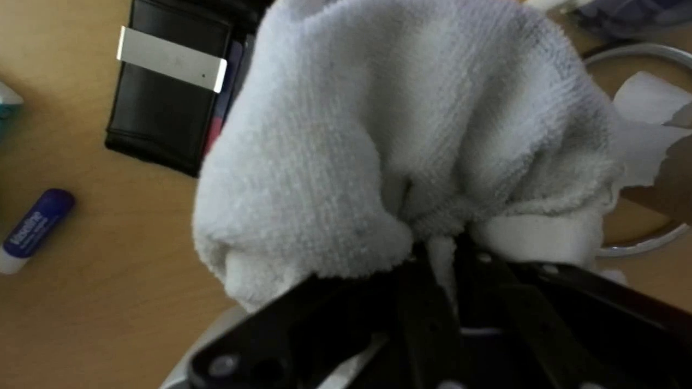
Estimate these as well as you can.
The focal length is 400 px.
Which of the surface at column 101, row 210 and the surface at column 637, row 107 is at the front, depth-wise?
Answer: the surface at column 637, row 107
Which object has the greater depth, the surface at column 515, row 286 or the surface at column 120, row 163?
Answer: the surface at column 120, row 163
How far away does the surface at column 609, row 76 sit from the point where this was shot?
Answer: 0.24 m
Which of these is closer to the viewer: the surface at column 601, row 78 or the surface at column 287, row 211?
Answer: the surface at column 287, row 211
